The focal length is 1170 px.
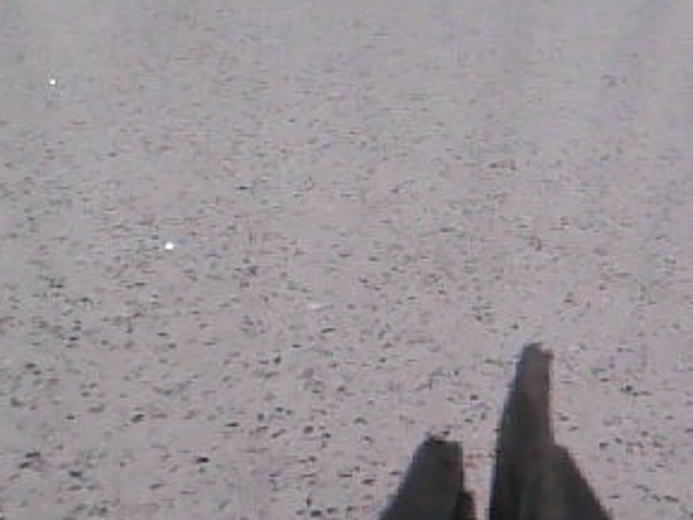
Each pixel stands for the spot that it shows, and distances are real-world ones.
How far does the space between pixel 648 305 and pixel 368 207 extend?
99 mm

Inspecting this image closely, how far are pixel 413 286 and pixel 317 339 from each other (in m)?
0.039

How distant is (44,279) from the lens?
32.5 cm

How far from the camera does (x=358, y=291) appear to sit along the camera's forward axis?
1.064ft

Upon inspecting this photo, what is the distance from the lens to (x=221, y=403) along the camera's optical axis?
0.899ft

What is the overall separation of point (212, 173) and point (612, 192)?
134 mm

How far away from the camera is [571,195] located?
15.45 inches

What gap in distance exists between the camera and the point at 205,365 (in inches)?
11.36

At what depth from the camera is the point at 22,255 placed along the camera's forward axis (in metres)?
0.338

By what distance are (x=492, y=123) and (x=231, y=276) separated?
0.161 metres

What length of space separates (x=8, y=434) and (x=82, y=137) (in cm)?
17.6

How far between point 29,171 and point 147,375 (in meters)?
0.129

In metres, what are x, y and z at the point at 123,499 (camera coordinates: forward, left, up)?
(0.243, 0.044, -0.048)

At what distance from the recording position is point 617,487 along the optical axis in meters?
0.248

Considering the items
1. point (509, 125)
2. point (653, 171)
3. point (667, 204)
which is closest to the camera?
point (667, 204)

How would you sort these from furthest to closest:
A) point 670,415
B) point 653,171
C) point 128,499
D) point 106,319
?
point 653,171 → point 106,319 → point 670,415 → point 128,499

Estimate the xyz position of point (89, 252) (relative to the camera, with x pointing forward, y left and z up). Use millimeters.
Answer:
(339, 70, 2)

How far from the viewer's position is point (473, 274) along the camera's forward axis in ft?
1.101

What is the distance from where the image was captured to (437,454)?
12.0 centimetres

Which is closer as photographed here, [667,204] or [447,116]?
[667,204]

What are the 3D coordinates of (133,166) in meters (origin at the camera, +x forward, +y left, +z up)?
(0.396, 0.068, 0.030)

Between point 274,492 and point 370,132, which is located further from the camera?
point 370,132

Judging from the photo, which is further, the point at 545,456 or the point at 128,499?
the point at 128,499
